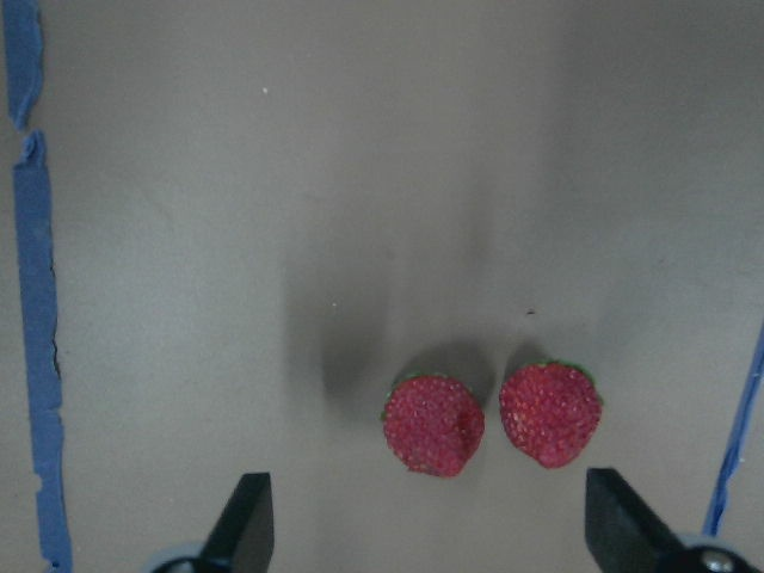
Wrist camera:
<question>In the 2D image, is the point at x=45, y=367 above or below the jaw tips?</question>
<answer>above</answer>
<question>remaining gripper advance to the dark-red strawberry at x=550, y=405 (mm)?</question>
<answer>9</answer>
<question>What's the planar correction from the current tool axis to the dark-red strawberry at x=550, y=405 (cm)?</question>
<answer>right: 3.8 and up: 2.2</answer>
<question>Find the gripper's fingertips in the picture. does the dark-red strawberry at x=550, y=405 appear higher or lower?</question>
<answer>higher</answer>
